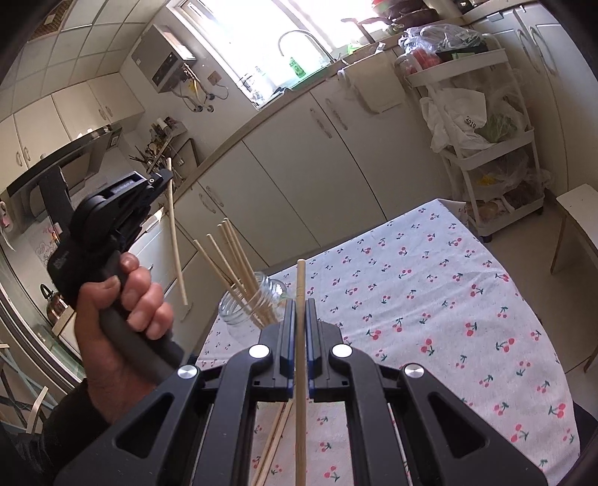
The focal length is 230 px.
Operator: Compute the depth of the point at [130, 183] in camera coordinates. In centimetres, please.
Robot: 15.5 centimetres
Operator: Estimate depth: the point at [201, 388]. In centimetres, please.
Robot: 6.2 centimetres
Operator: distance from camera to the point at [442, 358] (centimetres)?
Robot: 16.3 centimetres
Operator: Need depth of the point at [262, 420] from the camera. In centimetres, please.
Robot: 21.7 centimetres
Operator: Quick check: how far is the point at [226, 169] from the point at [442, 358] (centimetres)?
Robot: 111.3 centimetres
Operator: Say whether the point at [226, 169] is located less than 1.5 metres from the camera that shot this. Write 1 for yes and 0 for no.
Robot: 1
